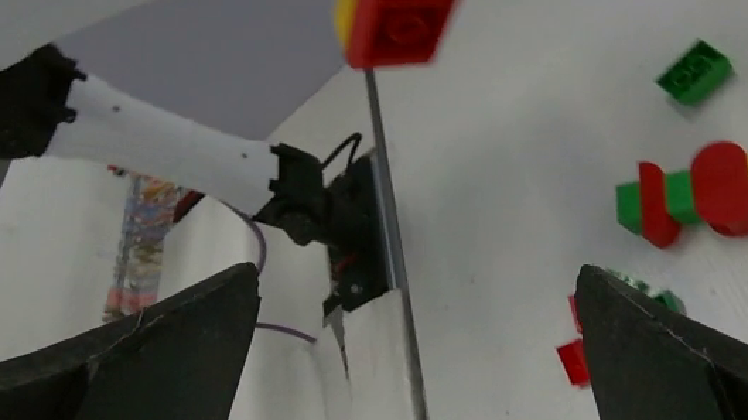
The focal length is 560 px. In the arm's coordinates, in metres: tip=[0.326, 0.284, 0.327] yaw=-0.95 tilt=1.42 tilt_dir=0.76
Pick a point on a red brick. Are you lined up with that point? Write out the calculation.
Red brick: at (403, 4)
Spot straight below the gripper: (746, 408)
Offset right in the picture ≈ -0.003 m
Offset up in the picture ≈ 0.098 m
Picture right, in the arm's axes = (cos(yaw), sin(yaw)) = (cos(-0.95), sin(-0.95)) = (0.582, -0.813)
Picture up, in the arm's axes = (-sin(yaw), cos(yaw)) = (0.813, 0.582)
Move = offset right · picture right + offset up · picture up = -0.003 · (0.582, -0.813) + 0.098 · (0.813, 0.582) = (0.078, 0.059) m
Target = tip + move = (0.326, 0.284) + (0.078, 0.059) = (0.404, 0.343) m
Distance to move = √(0.078² + 0.059²) = 0.098 m
Lined up (within 0.02 m)? 0.098 ≥ 0.02, so no
